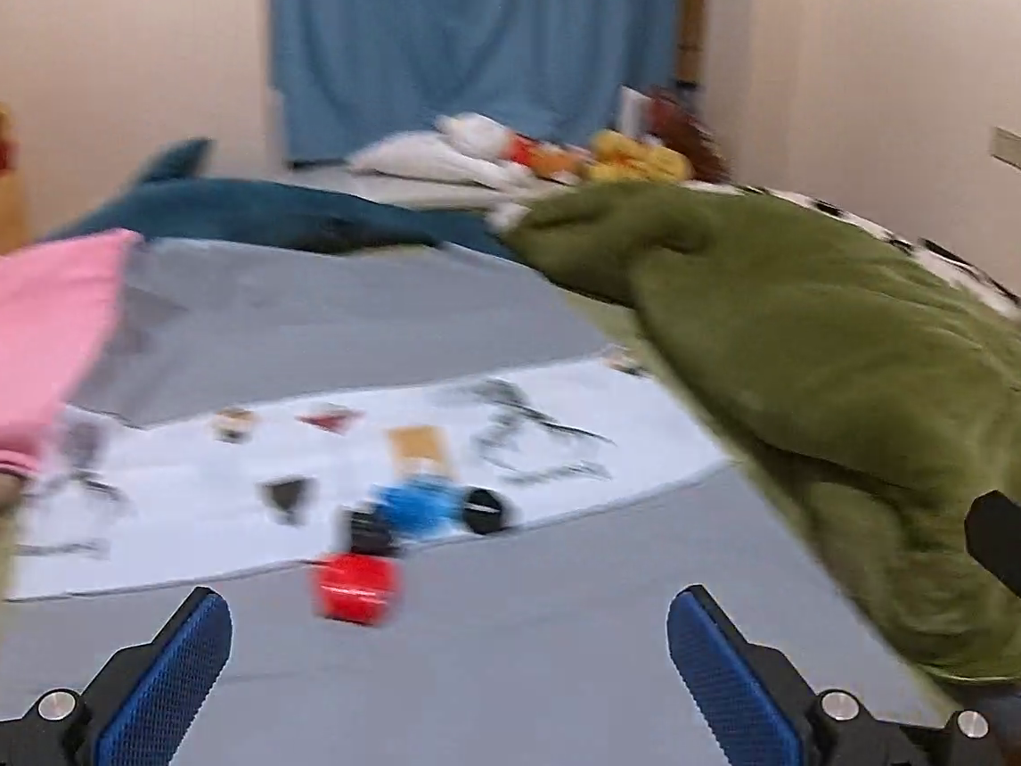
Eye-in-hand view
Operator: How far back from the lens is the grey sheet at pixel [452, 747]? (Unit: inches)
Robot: The z-distance from the camera to the grey sheet at pixel [452, 747] is 15.1 inches.
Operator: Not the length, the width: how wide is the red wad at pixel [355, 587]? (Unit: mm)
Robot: The real width of the red wad at pixel [355, 587] is roughly 81 millimeters.
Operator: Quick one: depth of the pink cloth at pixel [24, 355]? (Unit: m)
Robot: The pink cloth at pixel [24, 355] is at a depth of 0.701 meters.
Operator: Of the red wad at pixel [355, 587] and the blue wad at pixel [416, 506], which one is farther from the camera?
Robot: Looking at the blue wad at pixel [416, 506] and the red wad at pixel [355, 587], the one further back is the blue wad.
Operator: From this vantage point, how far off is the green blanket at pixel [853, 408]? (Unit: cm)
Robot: The camera is separated from the green blanket at pixel [853, 408] by 50.0 centimeters.
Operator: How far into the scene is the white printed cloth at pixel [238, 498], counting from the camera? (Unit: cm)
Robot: Looking through the camera, the white printed cloth at pixel [238, 498] is about 59.0 centimeters away.
